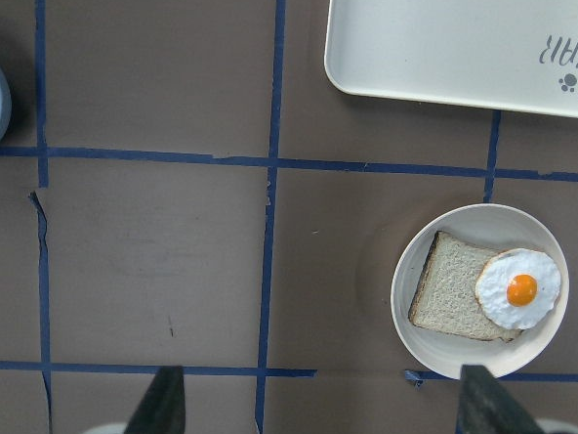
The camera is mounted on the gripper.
Input: Please tell me the depth of the point at 82,20 as seen from the camera. Give it in centimeters. Answer in JSON.
Output: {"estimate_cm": 44.9}
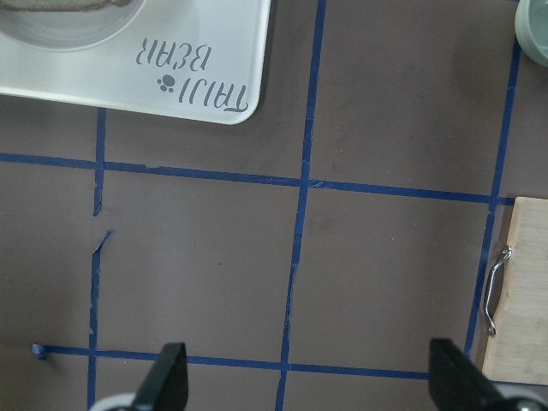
Input: Please tell me the depth of the point at 335,277 as seen from the camera. Give it in centimeters. Answer in JSON.
Output: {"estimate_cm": 49.9}
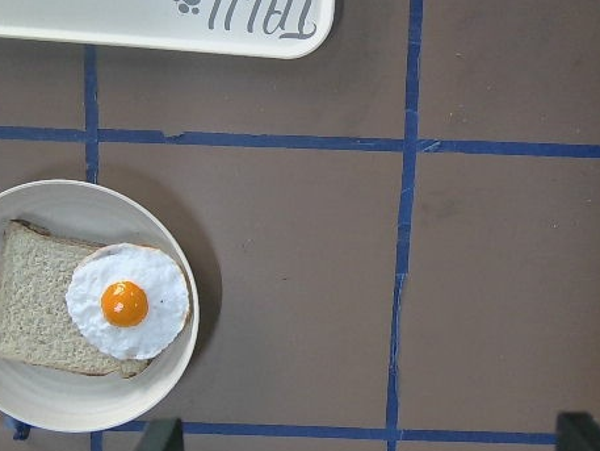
Input: Please tell me the depth of the point at 156,249 as seen from the camera. Give it in centimeters. Answer in JSON.
Output: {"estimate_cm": 45.9}
